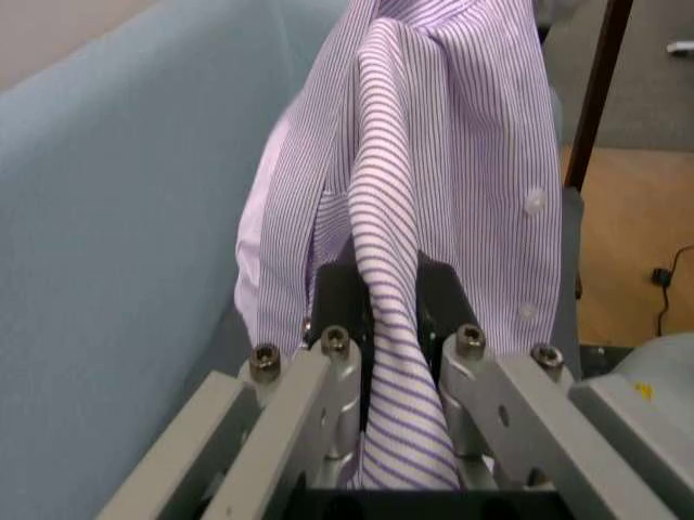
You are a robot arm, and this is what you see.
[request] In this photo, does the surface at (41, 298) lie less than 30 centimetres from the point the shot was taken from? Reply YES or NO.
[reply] NO
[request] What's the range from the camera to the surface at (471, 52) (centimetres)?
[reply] 16.0 centimetres
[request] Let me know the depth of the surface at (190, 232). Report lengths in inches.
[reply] 25.1 inches
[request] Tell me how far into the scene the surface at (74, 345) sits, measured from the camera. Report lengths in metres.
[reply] 0.478 metres
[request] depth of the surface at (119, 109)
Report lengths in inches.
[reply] 20.1 inches
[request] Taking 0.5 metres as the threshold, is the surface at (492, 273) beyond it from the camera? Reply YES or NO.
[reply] NO
